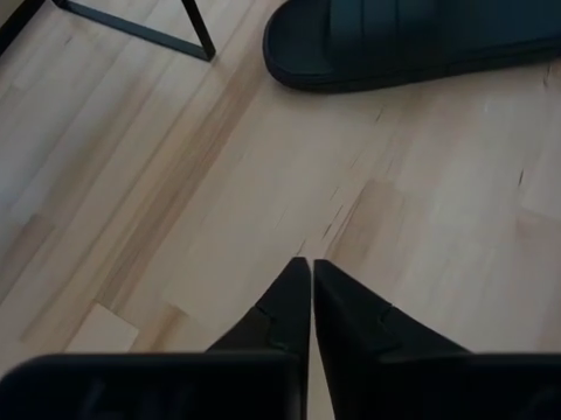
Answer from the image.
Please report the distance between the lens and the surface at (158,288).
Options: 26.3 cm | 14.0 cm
26.3 cm
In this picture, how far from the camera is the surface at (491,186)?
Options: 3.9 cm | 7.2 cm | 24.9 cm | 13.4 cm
24.9 cm
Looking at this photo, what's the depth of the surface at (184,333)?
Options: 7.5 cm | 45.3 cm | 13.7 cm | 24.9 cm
24.9 cm
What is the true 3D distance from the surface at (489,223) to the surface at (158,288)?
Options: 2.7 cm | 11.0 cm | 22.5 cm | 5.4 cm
22.5 cm
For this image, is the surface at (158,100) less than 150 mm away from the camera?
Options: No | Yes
No
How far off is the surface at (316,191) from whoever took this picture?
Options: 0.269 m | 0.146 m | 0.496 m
0.269 m
